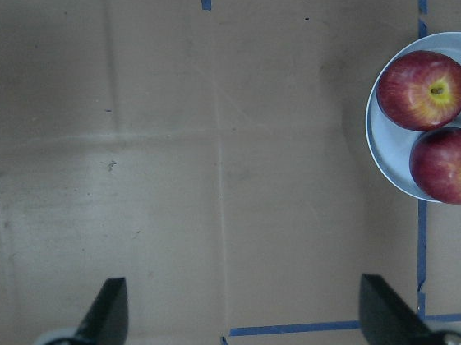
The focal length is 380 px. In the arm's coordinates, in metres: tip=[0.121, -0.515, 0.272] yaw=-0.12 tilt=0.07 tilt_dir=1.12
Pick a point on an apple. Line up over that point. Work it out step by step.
Apple: pixel (421, 88)
Going straight down, the gripper lands at: (220, 190)
Offset right in the image: about 0.187 m
Offset up in the image: about 0.103 m
Image right, in the arm's axes = (cos(yaw), sin(yaw)) = (cos(-0.12), sin(-0.12)) = (0.993, -0.120)
Image up, in the arm's axes = (-sin(yaw), cos(yaw)) = (0.120, 0.993)
Move = offset right * image right + offset up * image up = 0.187 * (0.993, -0.120) + 0.103 * (0.120, 0.993) = (0.198, 0.080) m
Target = tip + move = (0.121, -0.515) + (0.198, 0.080) = (0.319, -0.435) m
Distance to move = sqrt(0.198^2 + 0.080^2) = 0.214 m
Already lined up (within 0.02 m)? 0.214 >= 0.02, so no
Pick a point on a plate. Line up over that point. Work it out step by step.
Plate: pixel (390, 141)
Going straight down, the gripper lands at: (220, 190)
Offset right in the image: about 0.189 m
Offset up in the image: about 0.052 m
Image right, in the arm's axes = (cos(yaw), sin(yaw)) = (cos(-0.12), sin(-0.12)) = (0.993, -0.120)
Image up, in the arm's axes = (-sin(yaw), cos(yaw)) = (0.120, 0.993)
Move = offset right * image right + offset up * image up = 0.189 * (0.993, -0.120) + 0.052 * (0.120, 0.993) = (0.194, 0.029) m
Target = tip + move = (0.121, -0.515) + (0.194, 0.029) = (0.315, -0.486) m
Distance to move = sqrt(0.194^2 + 0.029^2) = 0.196 m
Already lined up (within 0.02 m)? 0.196 >= 0.02, so no
